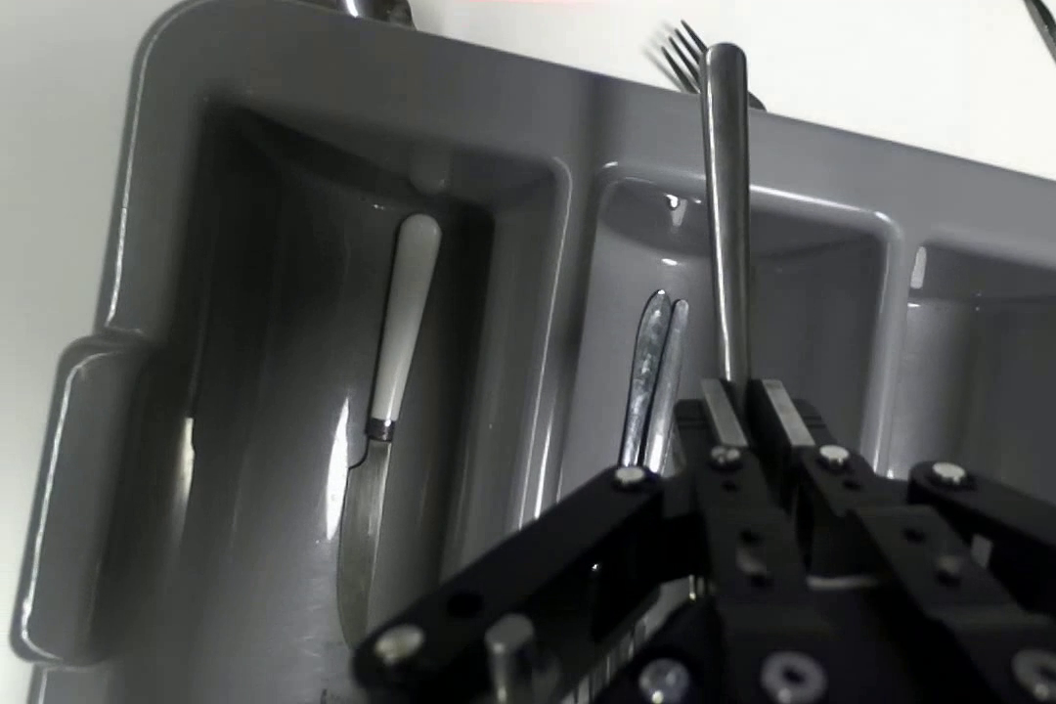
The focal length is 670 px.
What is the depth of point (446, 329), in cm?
30.9
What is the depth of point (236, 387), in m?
0.243
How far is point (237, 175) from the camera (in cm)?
22.5
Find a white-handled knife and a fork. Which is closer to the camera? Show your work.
White-handled knife: pixel (406, 293), depth ≈ 30.4 cm
Fork: pixel (726, 197), depth ≈ 17.3 cm
Depths: 17.3 < 30.4
Closer to the camera: fork
